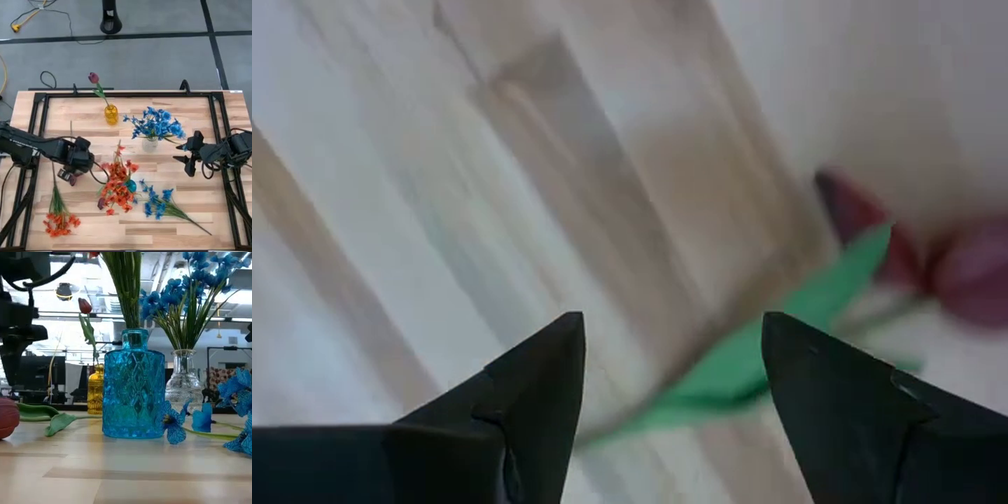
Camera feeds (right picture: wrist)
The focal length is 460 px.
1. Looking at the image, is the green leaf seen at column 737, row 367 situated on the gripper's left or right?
It's right for the green leaf seen at column 737, row 367.
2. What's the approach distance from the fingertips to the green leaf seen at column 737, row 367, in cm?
The green leaf seen at column 737, row 367 is 4.3 centimetres ahead.
